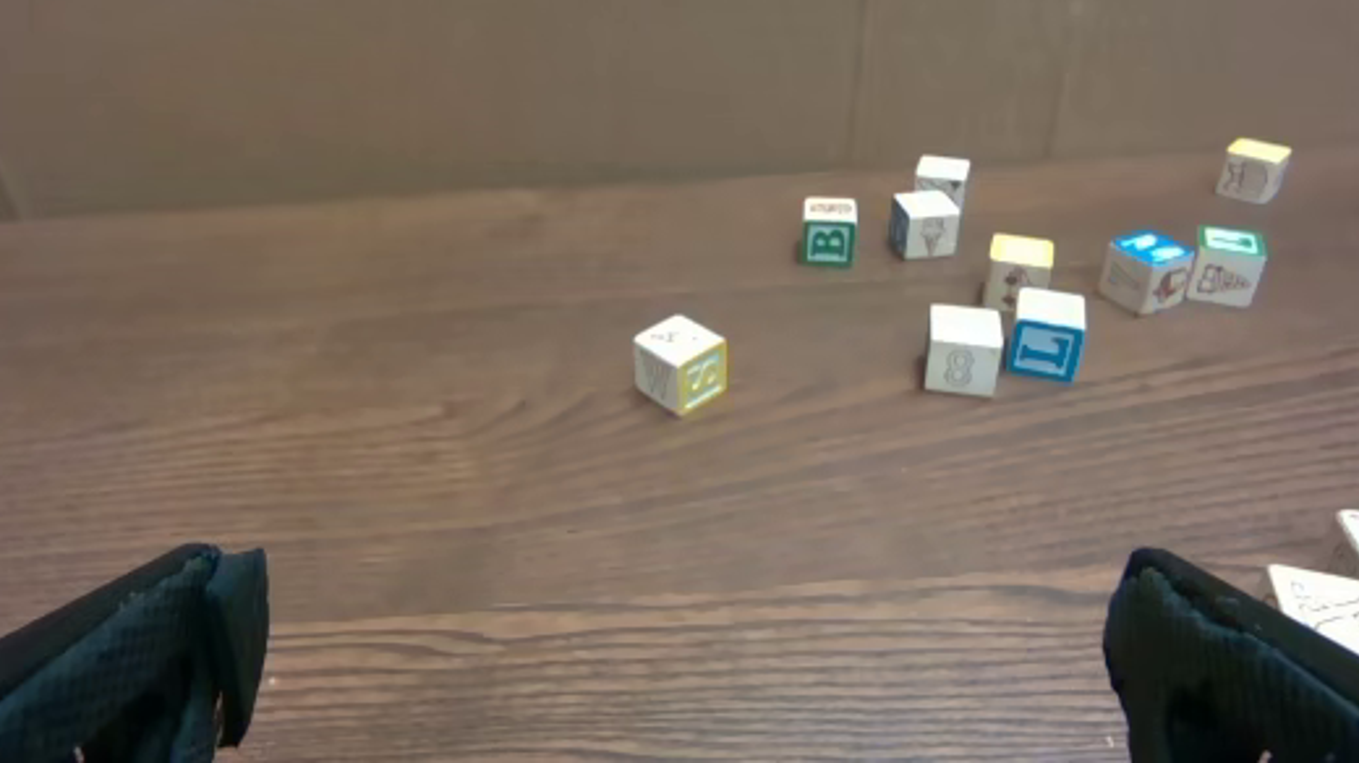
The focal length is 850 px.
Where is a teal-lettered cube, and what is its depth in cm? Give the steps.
Pixel: (827, 212)
Edges: (828, 199), (828, 265)
Apparent span = 265 − 199 = 66 px
Physical span ≈ 3.8 cm
Distance from the camera = focal length × physical span / apparent span = 850 × 3.8 / 66 = 48.9 cm
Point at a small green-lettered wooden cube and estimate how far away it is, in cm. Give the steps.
Pixel: (1229, 249)
Edges: (1220, 303), (1236, 231)
Apparent span = √((1236 − 1220)² + (303 − 231)²) = 74 px
Physical span ≈ 3.8 cm
Distance from the camera = focal length × physical span / apparent span = 850 × 3.8 / 74 = 43.6 cm
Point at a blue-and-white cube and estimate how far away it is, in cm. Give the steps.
Pixel: (1049, 333)
Edges: (1040, 375), (1056, 290)
Apparent span = √((1056 − 1040)² + (375 − 290)²) = 86 px
Physical span ≈ 4.0 cm
Distance from the camera = focal length × physical span / apparent span = 850 × 4.0 / 86 = 39.5 cm
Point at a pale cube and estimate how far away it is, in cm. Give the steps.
Pixel: (968, 330)
Edges: (959, 394), (968, 308)
Apparent span = √((968 − 959)² + (394 − 308)²) = 86 px
Physical span ≈ 3.9 cm
Distance from the camera = focal length × physical span / apparent span = 850 × 3.9 / 86 = 38.5 cm
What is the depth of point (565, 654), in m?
0.28
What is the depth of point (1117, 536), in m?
0.31
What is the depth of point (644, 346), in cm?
38.4
